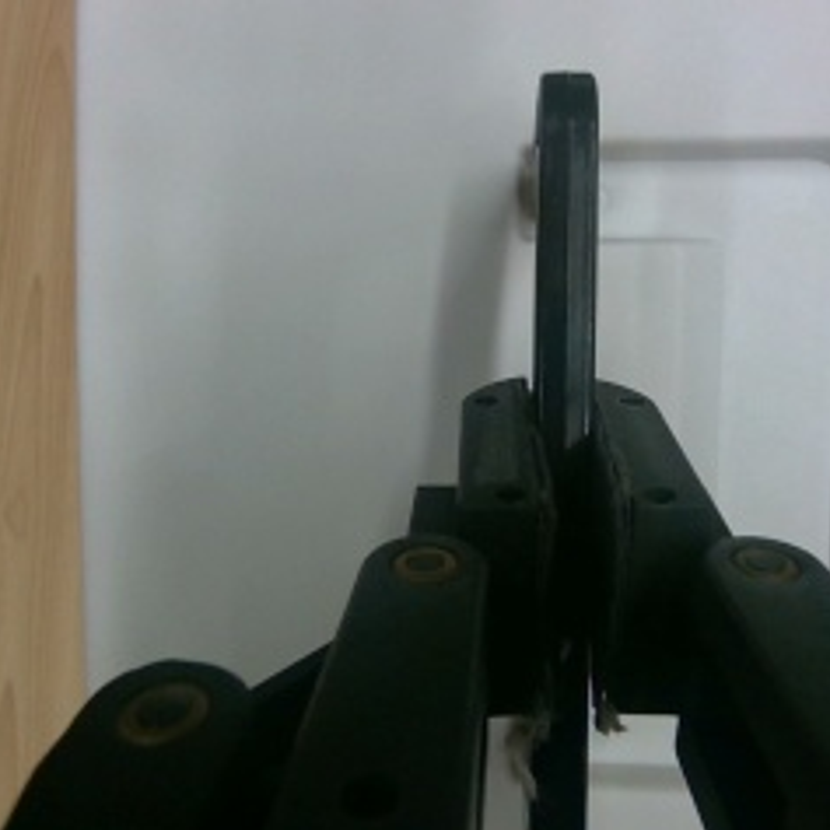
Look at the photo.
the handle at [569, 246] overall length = 0.05 metres
